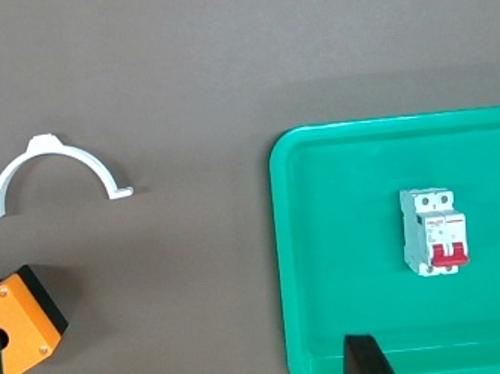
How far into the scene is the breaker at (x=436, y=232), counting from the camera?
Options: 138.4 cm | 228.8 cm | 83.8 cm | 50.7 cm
50.7 cm
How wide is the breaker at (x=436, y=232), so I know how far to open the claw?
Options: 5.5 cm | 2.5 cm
5.5 cm
